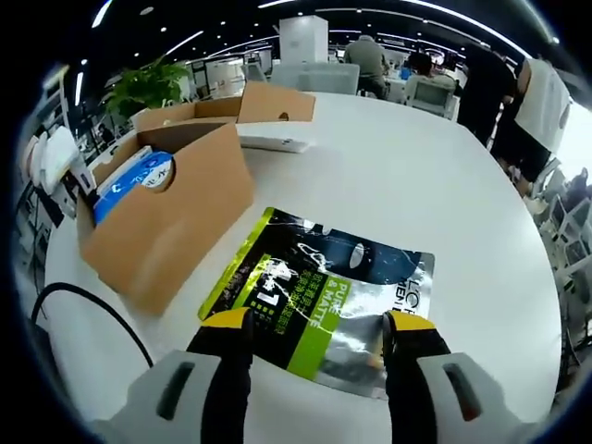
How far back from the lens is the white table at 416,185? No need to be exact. 9 in
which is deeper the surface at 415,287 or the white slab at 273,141 the white slab at 273,141
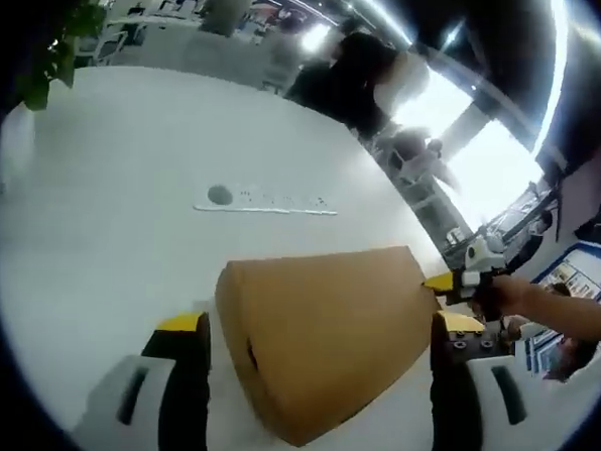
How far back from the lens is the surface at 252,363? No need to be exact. 5 in
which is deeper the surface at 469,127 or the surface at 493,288 the surface at 469,127
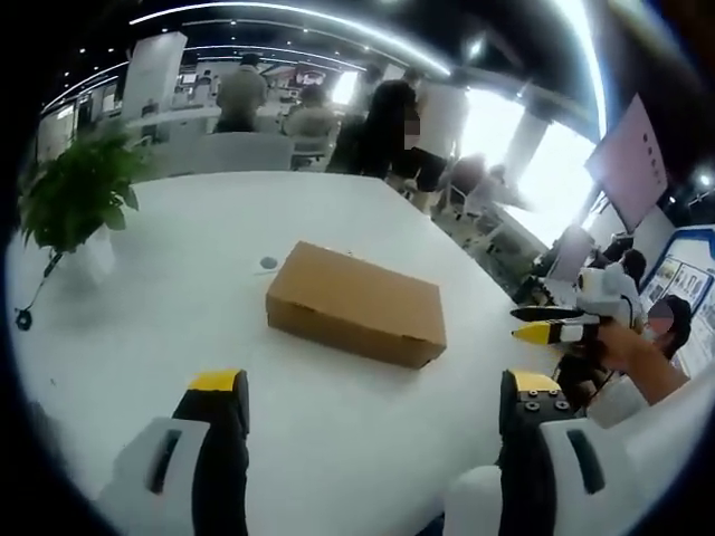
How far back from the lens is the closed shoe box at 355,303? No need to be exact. 15 in
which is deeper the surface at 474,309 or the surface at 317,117 the surface at 317,117
